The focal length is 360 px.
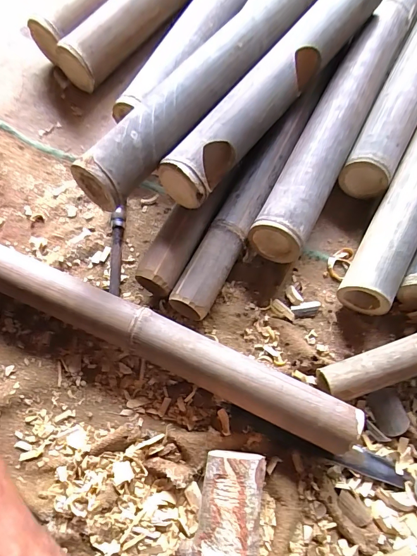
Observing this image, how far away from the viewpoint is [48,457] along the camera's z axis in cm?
45.3

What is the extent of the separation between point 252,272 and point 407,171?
0.900 feet

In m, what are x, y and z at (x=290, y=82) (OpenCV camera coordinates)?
(0.115, -0.267, 0.582)

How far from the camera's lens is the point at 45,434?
46.7 centimetres

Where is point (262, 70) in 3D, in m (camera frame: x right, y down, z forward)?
(0.075, -0.283, 0.581)

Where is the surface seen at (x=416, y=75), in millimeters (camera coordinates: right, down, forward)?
(323, -302, 643)

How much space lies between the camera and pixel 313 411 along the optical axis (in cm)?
42.0

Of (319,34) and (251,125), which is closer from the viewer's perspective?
(251,125)

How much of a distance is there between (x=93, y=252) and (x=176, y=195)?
0.532 feet

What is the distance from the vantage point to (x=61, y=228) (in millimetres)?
604

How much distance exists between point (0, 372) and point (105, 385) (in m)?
0.15

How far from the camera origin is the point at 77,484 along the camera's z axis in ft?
1.41

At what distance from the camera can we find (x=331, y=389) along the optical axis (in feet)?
1.50

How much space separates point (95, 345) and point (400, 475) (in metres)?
0.46

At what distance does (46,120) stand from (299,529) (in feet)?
2.48

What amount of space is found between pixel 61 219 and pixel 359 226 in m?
0.48

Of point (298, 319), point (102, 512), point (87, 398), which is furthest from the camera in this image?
point (298, 319)

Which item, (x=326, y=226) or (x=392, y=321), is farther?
(x=326, y=226)

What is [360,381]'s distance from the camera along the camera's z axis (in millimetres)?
458

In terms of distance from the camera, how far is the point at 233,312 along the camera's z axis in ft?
1.80

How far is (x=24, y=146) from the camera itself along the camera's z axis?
0.65 metres

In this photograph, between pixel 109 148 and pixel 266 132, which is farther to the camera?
pixel 266 132

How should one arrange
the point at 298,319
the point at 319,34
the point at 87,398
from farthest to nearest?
the point at 319,34 > the point at 298,319 > the point at 87,398
